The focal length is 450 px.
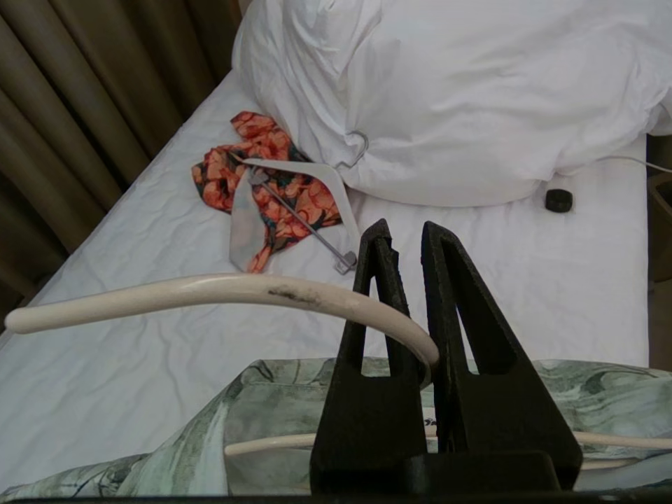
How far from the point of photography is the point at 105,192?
5.727ft

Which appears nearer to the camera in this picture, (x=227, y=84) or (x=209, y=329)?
(x=209, y=329)

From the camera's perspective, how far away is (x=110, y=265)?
39.69 inches

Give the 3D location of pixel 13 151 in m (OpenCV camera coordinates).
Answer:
(-0.985, -0.308, 1.460)

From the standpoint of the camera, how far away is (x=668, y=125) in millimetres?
942

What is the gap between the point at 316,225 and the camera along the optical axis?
0.995 meters

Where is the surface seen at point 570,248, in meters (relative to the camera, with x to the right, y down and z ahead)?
(0.472, -0.008, 0.867)

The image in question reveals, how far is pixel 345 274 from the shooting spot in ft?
3.016

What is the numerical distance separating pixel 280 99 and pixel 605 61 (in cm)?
70.9

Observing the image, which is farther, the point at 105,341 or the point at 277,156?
the point at 277,156

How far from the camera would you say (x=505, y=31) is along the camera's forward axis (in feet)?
2.683

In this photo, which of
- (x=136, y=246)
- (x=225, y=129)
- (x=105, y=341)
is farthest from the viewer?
(x=225, y=129)

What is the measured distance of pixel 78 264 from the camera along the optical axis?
102.5cm

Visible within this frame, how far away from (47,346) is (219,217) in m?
0.416

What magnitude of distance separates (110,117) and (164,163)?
65.7cm

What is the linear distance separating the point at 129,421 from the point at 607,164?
1.112 m

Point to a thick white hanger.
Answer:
[331, 176]

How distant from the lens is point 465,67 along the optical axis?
0.824 metres
